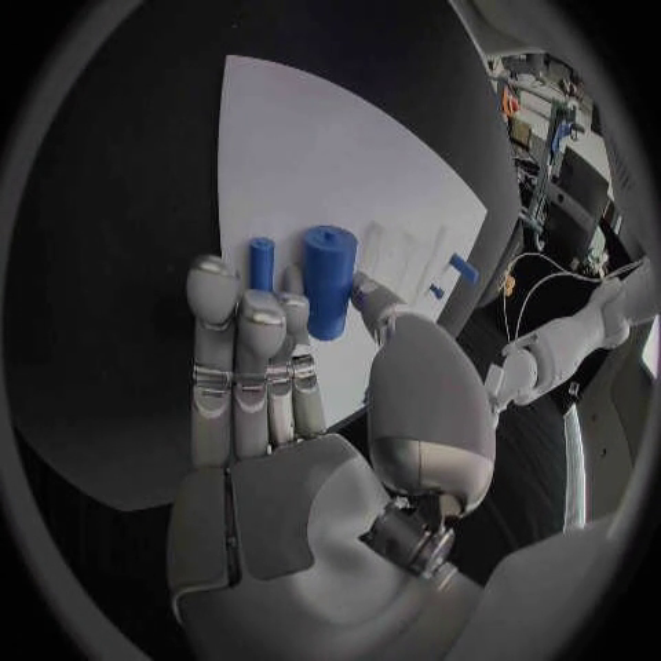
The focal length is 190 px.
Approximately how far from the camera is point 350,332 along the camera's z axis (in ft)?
0.64

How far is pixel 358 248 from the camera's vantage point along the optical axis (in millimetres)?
141

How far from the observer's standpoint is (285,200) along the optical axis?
9.6 cm

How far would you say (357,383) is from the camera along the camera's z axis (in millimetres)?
291

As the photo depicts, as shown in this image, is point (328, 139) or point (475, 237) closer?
point (328, 139)

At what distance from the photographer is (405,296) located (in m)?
0.22

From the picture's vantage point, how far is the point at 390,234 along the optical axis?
0.487 ft

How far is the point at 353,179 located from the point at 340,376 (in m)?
0.19

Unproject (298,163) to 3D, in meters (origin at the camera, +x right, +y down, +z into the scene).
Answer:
(-0.015, -0.075, 0.087)

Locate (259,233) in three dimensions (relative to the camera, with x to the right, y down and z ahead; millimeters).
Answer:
(-38, -46, 100)

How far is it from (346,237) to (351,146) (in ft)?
0.16

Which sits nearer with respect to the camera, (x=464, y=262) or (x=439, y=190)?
(x=439, y=190)

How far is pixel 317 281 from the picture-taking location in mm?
110

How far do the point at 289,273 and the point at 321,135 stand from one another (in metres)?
0.07

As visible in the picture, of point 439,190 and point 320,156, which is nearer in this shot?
point 320,156

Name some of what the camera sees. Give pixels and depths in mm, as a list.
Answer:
- blue cylinder [329, 280]: 108 mm

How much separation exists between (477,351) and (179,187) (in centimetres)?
220.8

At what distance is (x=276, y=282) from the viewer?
0.405 feet
